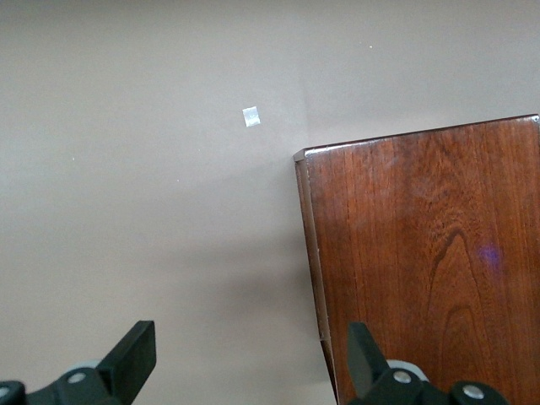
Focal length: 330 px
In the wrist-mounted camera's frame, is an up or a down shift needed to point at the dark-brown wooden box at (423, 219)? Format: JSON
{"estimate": "up"}
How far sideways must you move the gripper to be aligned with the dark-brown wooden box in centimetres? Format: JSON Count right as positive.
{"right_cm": 17.6}
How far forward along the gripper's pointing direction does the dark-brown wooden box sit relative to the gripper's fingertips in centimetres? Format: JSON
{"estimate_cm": 19.9}
